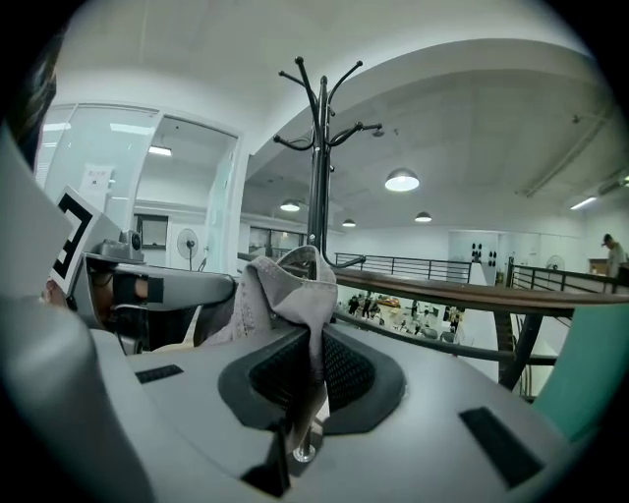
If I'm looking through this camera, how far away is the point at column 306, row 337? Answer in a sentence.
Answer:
The point at column 306, row 337 has a depth from the camera of 0.3 ft.
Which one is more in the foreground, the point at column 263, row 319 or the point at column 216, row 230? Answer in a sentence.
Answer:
Weighing the point at column 263, row 319 against the point at column 216, row 230 for camera distance, the nearer is the point at column 263, row 319.
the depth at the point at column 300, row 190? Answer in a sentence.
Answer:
Measured from the camera, the point at column 300, row 190 is 15.9 ft away.
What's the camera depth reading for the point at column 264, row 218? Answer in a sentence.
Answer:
Looking through the camera, the point at column 264, row 218 is about 15.1 ft away.
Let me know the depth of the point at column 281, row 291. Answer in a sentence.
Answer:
The point at column 281, row 291 lies at roughly 0.3 ft from the camera.
